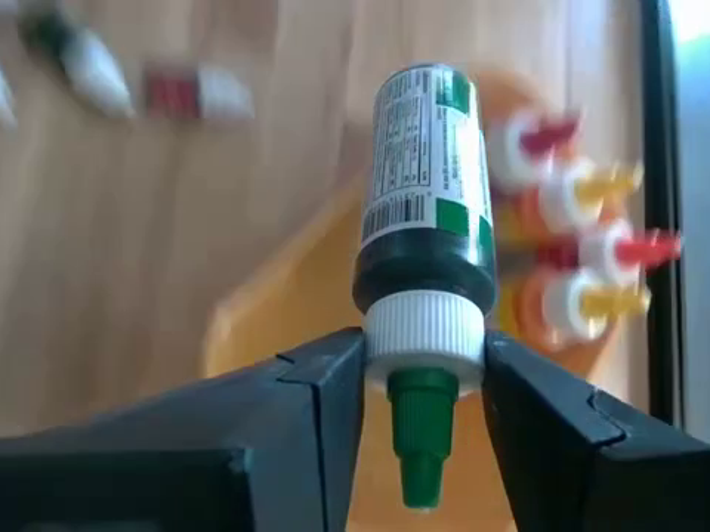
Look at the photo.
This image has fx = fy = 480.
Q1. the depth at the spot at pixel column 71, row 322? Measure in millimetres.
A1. 201 mm from the camera.

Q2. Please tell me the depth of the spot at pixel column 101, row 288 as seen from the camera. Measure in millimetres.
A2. About 208 mm from the camera.

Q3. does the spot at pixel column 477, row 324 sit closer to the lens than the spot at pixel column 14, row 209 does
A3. Yes

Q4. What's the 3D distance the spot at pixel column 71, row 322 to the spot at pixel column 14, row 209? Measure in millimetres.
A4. I get 51 mm.

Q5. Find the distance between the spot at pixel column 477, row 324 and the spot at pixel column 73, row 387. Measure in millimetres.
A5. Around 175 mm.

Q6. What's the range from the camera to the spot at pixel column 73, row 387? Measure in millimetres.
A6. I'd estimate 198 mm.

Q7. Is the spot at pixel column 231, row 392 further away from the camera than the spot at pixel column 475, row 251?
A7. No

